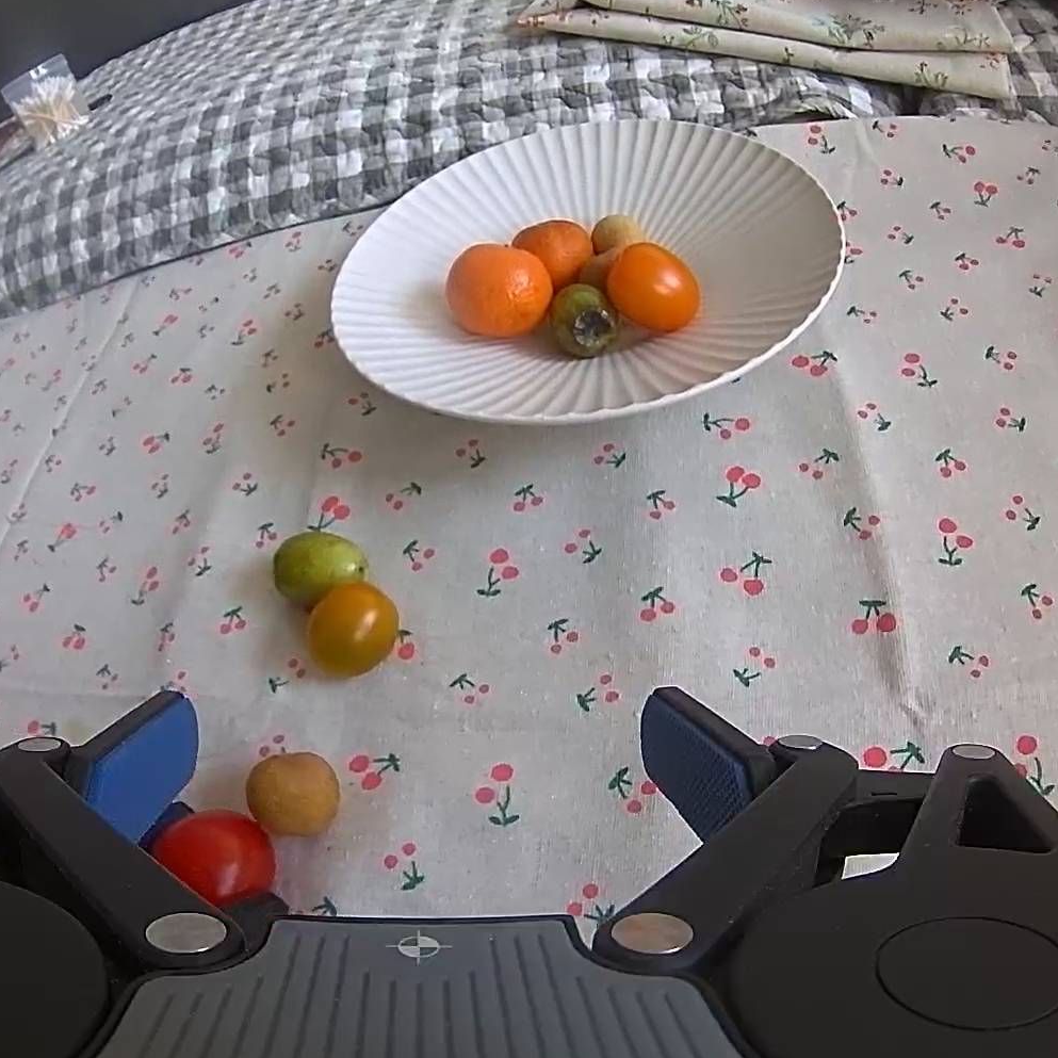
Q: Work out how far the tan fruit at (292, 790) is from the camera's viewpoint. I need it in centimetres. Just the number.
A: 22.2
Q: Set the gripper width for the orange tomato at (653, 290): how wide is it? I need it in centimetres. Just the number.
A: 3.8
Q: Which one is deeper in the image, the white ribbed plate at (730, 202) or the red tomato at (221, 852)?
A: white ribbed plate
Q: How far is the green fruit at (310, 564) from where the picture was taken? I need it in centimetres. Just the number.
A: 27.7
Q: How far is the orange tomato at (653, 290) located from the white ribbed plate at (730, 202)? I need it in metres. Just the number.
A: 0.081
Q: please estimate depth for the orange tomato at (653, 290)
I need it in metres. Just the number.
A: 0.290
